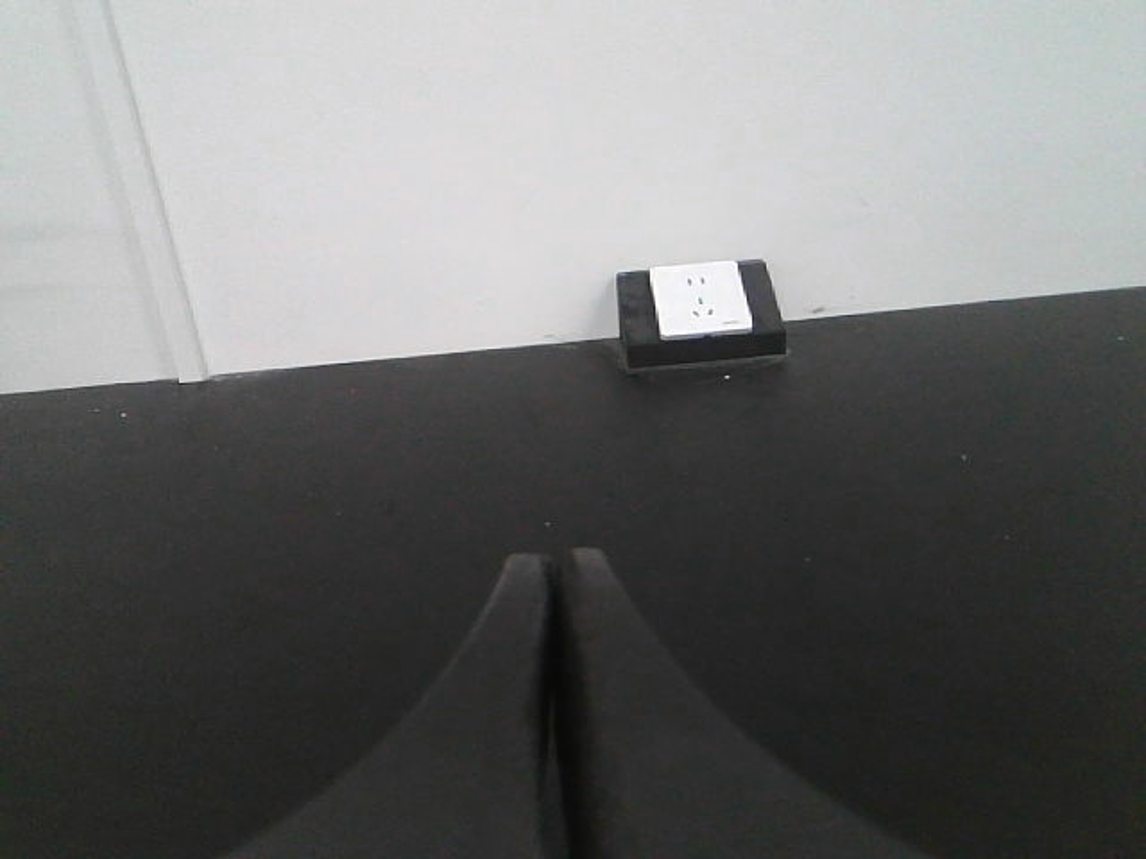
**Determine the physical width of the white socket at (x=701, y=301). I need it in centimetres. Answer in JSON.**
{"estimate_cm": 8.5}

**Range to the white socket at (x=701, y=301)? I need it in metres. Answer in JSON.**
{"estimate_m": 0.814}

